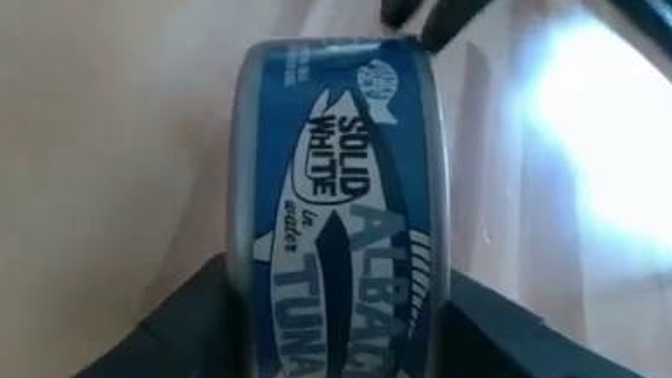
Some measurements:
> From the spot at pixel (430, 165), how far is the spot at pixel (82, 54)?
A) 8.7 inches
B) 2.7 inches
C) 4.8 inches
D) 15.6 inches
C
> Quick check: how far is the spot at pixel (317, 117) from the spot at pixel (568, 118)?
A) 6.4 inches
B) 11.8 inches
B
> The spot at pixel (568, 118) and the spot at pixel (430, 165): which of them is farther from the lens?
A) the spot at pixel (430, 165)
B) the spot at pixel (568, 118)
B
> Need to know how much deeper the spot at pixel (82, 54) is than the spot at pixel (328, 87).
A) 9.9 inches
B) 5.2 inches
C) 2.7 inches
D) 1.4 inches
C
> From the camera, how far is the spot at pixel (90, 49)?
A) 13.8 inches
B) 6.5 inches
B
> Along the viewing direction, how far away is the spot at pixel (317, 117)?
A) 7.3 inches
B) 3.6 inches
B
